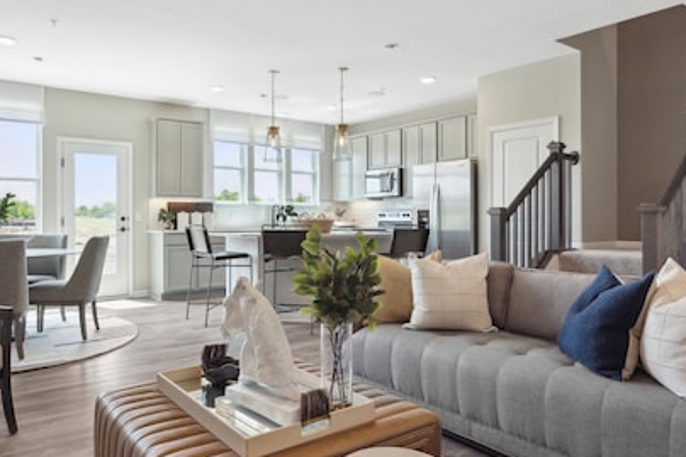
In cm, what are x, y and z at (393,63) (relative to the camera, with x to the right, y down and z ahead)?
(52, -175, 568)

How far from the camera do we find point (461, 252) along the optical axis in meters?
6.69

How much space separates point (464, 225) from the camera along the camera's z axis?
6672 millimetres

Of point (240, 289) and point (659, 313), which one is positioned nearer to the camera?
point (240, 289)

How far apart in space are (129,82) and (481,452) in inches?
224

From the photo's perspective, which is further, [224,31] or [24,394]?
[224,31]

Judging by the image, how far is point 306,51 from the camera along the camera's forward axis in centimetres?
521

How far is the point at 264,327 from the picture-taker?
1.74m

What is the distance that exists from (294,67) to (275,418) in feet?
15.5

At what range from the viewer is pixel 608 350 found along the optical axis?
2.19 metres

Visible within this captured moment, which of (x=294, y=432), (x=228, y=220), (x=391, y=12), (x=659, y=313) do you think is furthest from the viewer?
(x=228, y=220)

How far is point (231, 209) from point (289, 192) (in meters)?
1.08

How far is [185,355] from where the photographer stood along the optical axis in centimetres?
421

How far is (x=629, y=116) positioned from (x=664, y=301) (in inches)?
183

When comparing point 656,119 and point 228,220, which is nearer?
point 656,119

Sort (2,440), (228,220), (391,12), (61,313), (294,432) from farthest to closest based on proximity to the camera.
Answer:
(228,220) → (61,313) → (391,12) → (2,440) → (294,432)

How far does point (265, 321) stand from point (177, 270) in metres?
5.83

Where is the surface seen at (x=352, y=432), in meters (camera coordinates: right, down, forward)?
(0.02, 0.63, 1.69)

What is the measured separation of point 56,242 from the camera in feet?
18.1

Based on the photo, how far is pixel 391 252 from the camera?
18.0 feet

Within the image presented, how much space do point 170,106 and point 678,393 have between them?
23.1ft

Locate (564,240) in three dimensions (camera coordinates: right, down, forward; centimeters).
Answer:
(213, 11, 531)

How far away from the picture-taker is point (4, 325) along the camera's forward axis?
8.97ft
